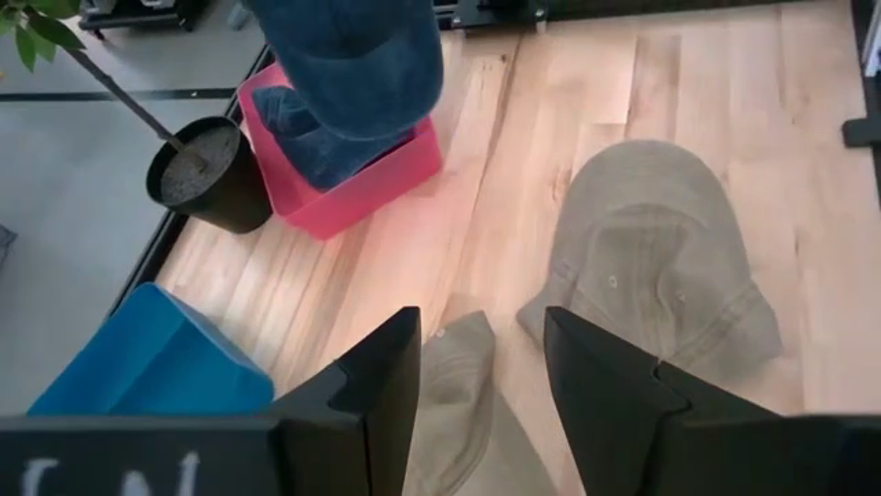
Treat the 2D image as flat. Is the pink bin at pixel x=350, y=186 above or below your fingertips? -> In the 2D image, the pink bin at pixel x=350, y=186 is above the fingertips.
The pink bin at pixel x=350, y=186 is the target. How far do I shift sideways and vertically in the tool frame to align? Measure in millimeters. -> In the tool frame, pointing the fingers straight at the pink bin at pixel x=350, y=186 calls for a shift of 106 mm left and 36 mm down.
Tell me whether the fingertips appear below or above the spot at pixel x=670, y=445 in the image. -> In the image, the fingertips are above the spot at pixel x=670, y=445.
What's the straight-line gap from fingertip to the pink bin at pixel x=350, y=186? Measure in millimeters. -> Straight-line range from the fingertips to the pink bin at pixel x=350, y=186: 367 mm.
